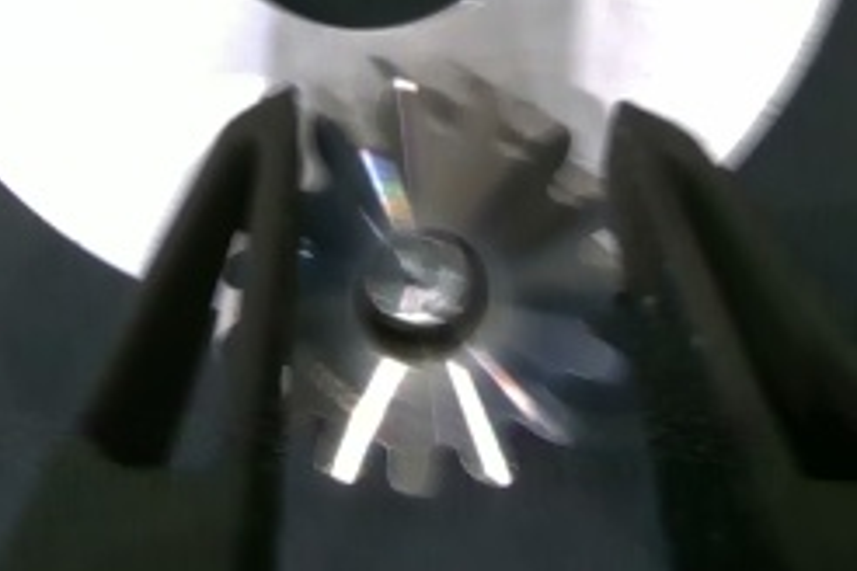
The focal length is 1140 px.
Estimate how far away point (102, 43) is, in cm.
15.6
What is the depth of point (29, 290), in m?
0.168
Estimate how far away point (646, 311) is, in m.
0.105
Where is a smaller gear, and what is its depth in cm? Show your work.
Location: (461, 259)
Endpoints: (452, 451), (488, 87)
Size in pixels = sqrt((488 - 452)**2 + (451 - 87)**2) = 366 px
True size ~ 3.9 cm
Depth = focal length * true size / size in pixels = 1140 * 3.9 / 366 = 12.1 cm
